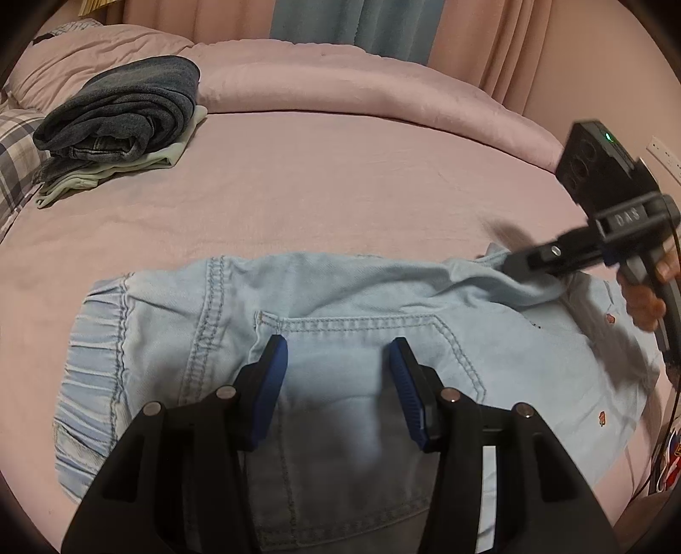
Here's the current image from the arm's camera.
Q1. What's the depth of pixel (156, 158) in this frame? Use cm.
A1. 20.2

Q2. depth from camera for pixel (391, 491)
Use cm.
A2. 7.8

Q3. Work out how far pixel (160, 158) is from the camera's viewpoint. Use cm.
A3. 20.5

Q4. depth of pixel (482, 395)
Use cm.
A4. 10.2

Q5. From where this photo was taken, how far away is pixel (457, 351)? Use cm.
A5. 11.6

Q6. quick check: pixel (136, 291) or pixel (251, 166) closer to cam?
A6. pixel (136, 291)

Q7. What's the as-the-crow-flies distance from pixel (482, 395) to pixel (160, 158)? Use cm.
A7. 32.6

